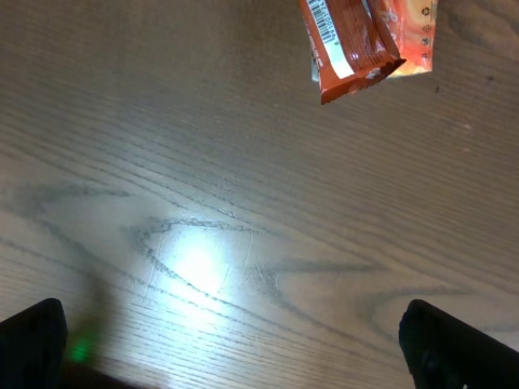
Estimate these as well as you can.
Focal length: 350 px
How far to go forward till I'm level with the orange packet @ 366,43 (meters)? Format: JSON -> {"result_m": 0.15}
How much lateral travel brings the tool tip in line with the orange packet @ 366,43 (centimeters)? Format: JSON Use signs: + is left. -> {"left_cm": -8}
